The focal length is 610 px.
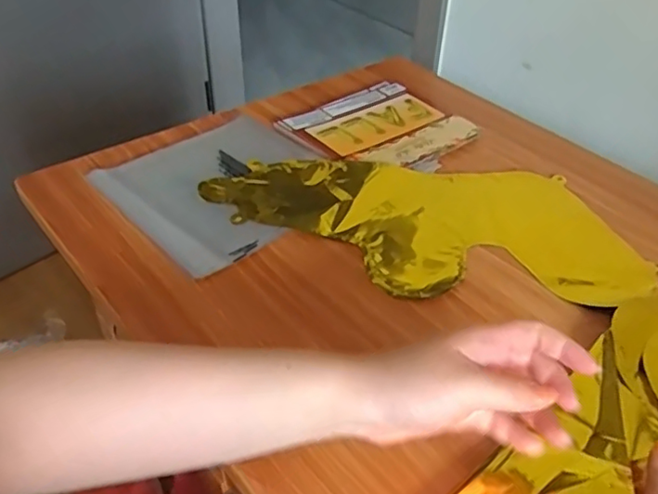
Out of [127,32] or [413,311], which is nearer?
[413,311]

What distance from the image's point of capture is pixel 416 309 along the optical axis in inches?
20.57

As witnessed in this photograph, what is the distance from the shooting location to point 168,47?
5.819 feet

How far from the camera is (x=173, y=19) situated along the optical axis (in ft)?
5.718

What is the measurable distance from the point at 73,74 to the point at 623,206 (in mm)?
1492

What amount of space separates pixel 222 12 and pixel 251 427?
165.5 cm

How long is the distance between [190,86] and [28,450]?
1.636m

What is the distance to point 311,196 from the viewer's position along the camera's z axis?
640 mm

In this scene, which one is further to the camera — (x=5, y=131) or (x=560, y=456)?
(x=5, y=131)

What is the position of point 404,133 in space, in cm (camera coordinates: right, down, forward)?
(9.0, -13.6, 72.4)

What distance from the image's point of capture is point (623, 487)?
0.361 metres

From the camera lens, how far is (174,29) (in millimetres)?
1756

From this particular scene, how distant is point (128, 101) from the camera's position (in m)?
1.787

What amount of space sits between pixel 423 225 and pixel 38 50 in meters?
1.355

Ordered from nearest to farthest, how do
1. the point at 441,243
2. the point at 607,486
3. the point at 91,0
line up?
1. the point at 607,486
2. the point at 441,243
3. the point at 91,0

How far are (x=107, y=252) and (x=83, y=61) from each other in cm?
130.4

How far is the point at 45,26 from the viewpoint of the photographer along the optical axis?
154.6cm

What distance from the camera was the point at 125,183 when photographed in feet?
2.139

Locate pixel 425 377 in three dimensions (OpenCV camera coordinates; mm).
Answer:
(56, 75, 347)

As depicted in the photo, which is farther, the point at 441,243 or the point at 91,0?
the point at 91,0

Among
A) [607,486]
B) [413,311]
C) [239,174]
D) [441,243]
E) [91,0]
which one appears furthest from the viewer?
[91,0]

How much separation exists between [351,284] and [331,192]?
13.0 cm

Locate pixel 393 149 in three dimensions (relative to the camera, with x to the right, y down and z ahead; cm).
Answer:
(7.5, -11.1, 69.1)
